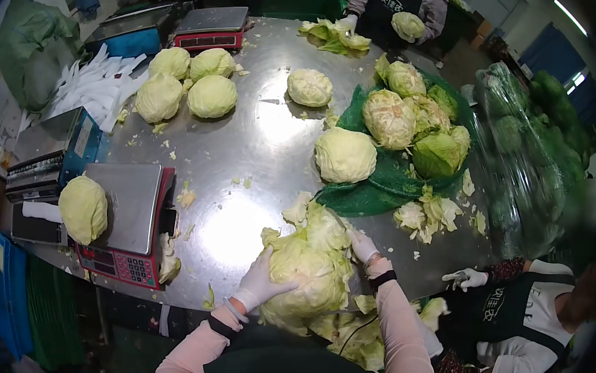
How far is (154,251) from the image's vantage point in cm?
41.5

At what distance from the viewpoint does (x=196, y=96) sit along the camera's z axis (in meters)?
0.590

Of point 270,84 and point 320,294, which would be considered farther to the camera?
point 270,84

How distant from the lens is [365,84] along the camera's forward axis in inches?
32.75

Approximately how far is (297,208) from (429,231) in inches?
18.23

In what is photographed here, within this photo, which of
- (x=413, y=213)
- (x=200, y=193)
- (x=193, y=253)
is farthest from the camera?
(x=413, y=213)

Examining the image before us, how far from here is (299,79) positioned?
0.666 meters

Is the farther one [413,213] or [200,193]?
[413,213]

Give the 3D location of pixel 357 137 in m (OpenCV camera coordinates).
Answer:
(0.168, -0.137, 0.605)

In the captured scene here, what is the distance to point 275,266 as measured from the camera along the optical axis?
459 mm

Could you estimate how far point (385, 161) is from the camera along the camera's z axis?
2.248 feet

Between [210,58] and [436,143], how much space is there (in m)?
0.802

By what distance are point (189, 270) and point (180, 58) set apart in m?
0.704

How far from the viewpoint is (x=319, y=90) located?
0.679m

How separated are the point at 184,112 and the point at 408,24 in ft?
3.420

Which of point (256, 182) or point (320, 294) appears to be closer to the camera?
point (320, 294)

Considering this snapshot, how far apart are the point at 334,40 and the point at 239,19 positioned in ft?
1.436

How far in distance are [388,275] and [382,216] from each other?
9.57 inches

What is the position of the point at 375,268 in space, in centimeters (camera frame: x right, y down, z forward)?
(17.7, 18.5, 45.8)

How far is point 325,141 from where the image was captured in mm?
601

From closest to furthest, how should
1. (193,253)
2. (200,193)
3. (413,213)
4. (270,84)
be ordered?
(193,253) < (200,193) < (413,213) < (270,84)

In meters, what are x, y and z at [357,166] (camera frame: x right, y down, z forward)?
(0.160, -0.054, 0.580)

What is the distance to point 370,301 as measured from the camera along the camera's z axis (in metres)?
0.537
